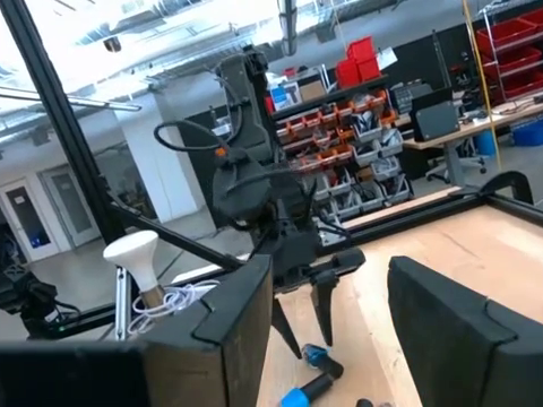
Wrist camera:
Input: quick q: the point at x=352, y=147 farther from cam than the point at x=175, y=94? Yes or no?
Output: No.
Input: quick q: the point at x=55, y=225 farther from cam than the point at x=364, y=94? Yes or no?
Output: Yes.
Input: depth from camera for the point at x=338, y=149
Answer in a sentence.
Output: Measured from the camera, the point at x=338, y=149 is 233 centimeters away.
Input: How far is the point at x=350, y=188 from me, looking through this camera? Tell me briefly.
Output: The depth at the point at x=350, y=188 is 233 centimeters.
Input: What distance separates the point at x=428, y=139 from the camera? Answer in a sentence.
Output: The point at x=428, y=139 has a depth from the camera of 213 centimeters.
